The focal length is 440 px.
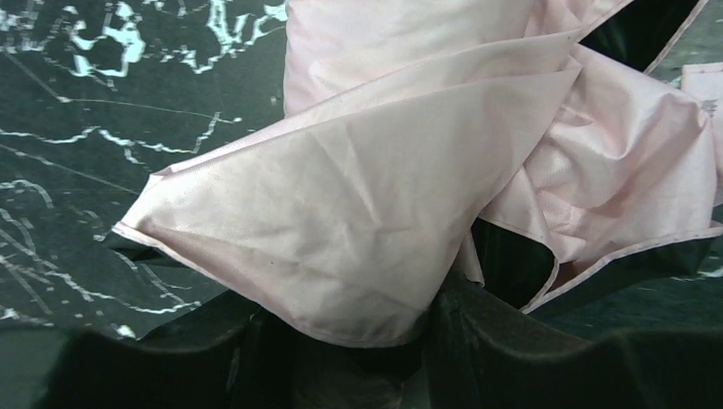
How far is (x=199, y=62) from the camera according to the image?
0.173 m

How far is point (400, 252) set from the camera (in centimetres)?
8.6

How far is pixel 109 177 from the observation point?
20.0 cm

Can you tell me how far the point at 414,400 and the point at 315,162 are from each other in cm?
12.1

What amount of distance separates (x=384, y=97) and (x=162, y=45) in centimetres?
13.5

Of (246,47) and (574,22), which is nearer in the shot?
(574,22)

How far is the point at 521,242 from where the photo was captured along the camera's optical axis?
0.381ft

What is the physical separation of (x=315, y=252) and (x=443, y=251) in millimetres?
28

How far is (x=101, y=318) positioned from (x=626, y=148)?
23.4 cm

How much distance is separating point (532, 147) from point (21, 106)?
23.4 cm

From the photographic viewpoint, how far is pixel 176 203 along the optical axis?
8.0 cm

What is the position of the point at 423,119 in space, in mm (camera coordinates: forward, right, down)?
(85, 12, -17)

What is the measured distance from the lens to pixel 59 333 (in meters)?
0.037

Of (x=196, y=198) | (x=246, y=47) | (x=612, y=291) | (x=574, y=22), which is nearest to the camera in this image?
(x=196, y=198)

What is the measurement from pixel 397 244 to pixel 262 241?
1.02 inches

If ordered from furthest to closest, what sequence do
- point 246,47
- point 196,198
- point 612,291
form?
point 246,47 → point 612,291 → point 196,198

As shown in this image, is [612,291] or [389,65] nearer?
[389,65]

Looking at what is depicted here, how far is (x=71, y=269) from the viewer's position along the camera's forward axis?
218mm

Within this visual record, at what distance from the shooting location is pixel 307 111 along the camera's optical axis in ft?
0.278

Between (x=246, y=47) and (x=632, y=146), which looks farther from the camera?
(x=246, y=47)

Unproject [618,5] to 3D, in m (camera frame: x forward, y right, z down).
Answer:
(0.107, 0.065, -0.050)

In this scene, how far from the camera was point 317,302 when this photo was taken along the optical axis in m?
0.082

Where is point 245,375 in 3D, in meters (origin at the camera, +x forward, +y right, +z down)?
(0.078, -0.021, 0.031)
